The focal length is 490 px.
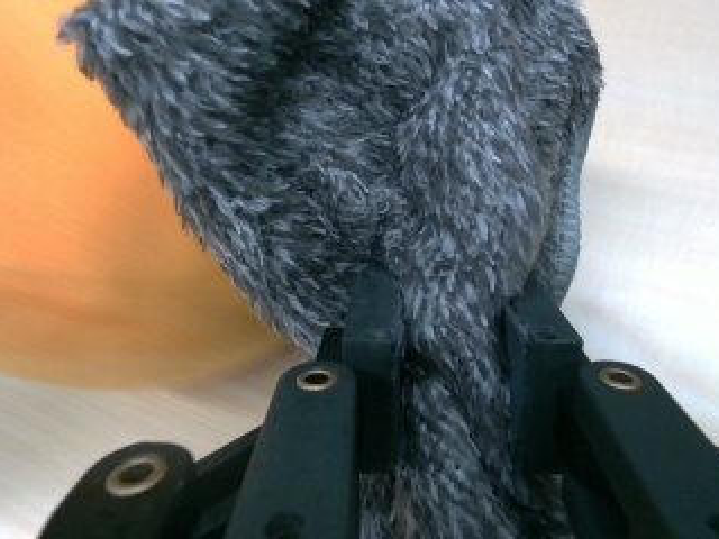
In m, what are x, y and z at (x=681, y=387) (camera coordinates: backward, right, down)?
(-0.151, 0.106, 0.039)

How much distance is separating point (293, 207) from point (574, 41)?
7.3cm

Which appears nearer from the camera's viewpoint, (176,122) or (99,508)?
(99,508)

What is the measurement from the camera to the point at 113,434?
17.6cm

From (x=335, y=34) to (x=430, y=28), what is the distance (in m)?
0.018

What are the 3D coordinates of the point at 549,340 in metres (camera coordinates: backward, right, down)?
(-0.072, 0.029, 0.011)

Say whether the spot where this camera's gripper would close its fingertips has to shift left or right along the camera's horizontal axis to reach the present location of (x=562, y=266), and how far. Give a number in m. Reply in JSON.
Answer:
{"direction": "right", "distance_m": 0.033}

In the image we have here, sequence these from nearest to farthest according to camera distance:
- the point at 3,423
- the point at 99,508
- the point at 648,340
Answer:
the point at 99,508 < the point at 648,340 < the point at 3,423

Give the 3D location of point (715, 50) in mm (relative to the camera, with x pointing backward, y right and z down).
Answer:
(-226, 176, -109)

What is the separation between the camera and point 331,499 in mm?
50

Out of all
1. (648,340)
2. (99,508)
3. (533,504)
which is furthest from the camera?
(648,340)

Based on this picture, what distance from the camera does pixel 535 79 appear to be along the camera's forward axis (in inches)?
3.83

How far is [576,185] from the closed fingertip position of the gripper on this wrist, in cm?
5.3

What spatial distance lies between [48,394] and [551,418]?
18.5cm

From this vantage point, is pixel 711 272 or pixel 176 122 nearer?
pixel 176 122

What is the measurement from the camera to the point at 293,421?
0.202 ft

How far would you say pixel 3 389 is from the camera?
0.192 metres

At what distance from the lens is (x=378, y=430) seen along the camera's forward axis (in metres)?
0.076

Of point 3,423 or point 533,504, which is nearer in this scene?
point 533,504

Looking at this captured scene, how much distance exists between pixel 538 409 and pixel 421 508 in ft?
0.081

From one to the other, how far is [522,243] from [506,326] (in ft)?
0.049

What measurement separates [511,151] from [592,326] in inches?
4.20

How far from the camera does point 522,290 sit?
3.42 inches

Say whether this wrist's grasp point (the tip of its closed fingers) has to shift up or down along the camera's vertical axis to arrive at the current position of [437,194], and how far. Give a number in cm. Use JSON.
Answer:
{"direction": "up", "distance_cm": 2.0}

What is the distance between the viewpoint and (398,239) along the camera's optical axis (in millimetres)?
93

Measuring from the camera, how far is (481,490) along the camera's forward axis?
76 millimetres

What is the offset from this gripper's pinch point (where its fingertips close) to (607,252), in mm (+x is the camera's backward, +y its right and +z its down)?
(-69, 77, -13)
